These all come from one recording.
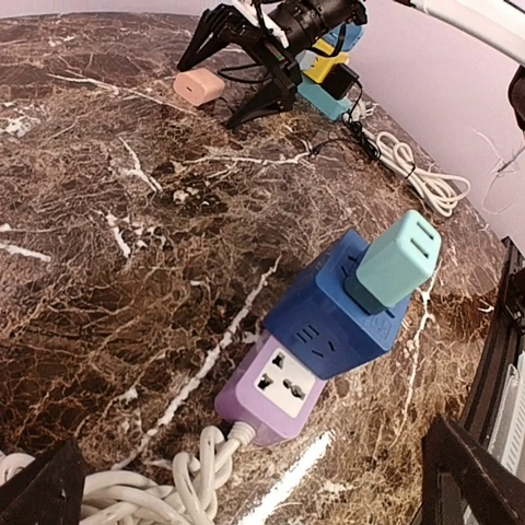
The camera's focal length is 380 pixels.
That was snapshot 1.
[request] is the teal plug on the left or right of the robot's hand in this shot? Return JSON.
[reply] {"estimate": "right"}
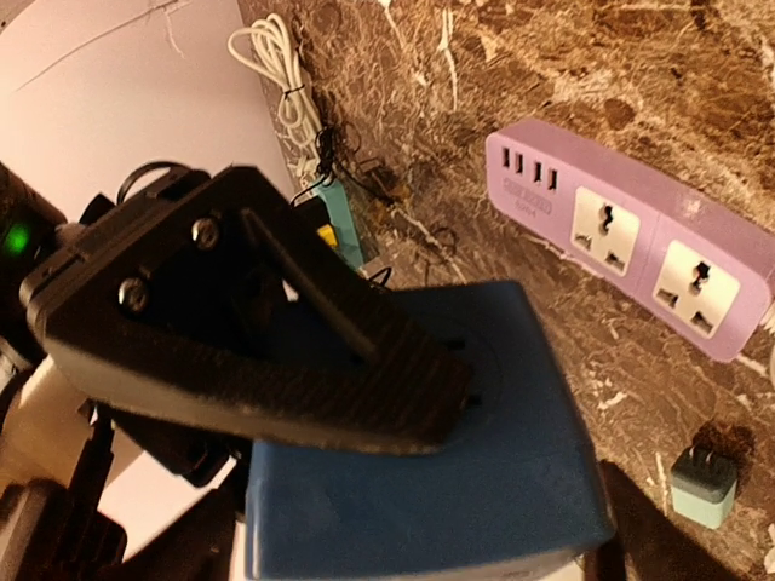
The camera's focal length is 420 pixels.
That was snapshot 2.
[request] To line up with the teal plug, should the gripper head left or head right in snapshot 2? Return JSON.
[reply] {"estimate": "right"}
